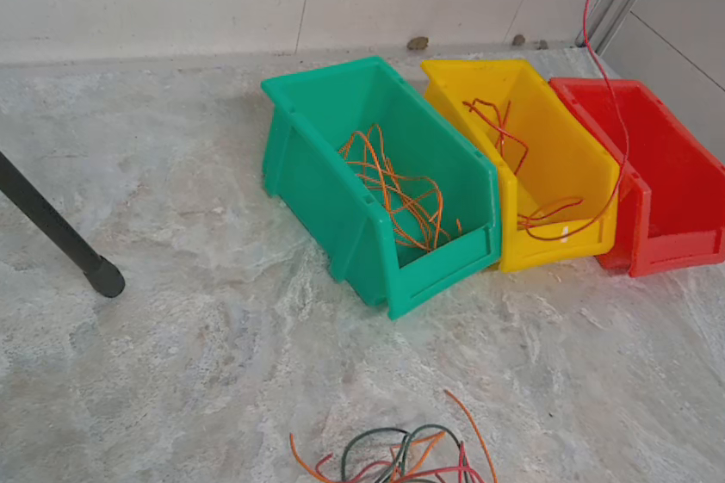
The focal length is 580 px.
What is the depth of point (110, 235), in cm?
39.8
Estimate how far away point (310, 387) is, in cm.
36.6
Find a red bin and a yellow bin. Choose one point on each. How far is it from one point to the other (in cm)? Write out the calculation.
Red bin: at (675, 223), depth ≈ 53.6 cm
Yellow bin: at (554, 162), depth ≈ 50.6 cm
Gap across the image ≈ 13.3 cm
Depth gap = 53.6 - 50.6 = 3.0 cm
Total distance = sqrt(gap across the image^2 + depth gap^2) = sqrt(13.3^2 + 3.0^2) = 13.6 cm
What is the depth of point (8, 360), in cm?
32.8
